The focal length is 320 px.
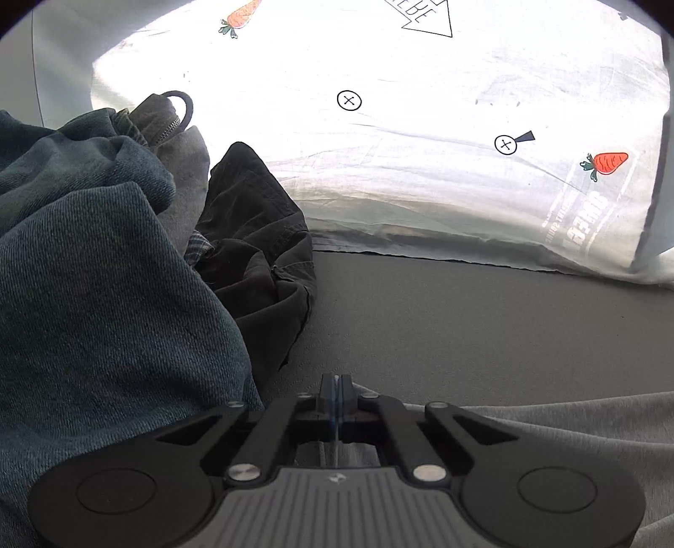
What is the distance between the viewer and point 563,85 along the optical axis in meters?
0.207

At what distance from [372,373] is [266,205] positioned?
0.769 ft

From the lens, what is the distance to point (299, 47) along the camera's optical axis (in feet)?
0.864

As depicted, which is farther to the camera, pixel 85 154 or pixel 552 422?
pixel 552 422

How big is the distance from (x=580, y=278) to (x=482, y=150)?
0.653 ft

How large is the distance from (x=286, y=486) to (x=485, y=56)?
378 mm

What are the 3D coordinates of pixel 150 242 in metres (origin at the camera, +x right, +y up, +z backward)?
(-0.072, 0.025, -0.106)

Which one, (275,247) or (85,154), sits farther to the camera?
(275,247)

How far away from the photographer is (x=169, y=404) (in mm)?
111

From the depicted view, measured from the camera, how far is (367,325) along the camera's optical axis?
10.70 inches

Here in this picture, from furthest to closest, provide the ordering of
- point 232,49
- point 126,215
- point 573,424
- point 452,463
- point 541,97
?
point 232,49, point 541,97, point 573,424, point 126,215, point 452,463

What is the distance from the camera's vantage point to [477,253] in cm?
34.4

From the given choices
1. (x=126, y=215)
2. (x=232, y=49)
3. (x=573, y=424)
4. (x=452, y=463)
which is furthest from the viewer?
(x=232, y=49)

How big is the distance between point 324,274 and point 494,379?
0.205 meters

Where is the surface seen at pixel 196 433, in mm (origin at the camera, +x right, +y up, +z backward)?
(-40, -36, -79)

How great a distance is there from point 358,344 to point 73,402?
0.677 feet

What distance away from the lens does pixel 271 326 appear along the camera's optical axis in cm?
17.8

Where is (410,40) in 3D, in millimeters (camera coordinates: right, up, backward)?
(78, 279, -234)

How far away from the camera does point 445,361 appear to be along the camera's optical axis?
232mm

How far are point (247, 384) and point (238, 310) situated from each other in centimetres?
5.1

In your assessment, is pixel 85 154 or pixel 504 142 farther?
pixel 504 142

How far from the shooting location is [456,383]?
0.214 meters

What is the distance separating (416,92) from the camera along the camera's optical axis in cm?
27.8
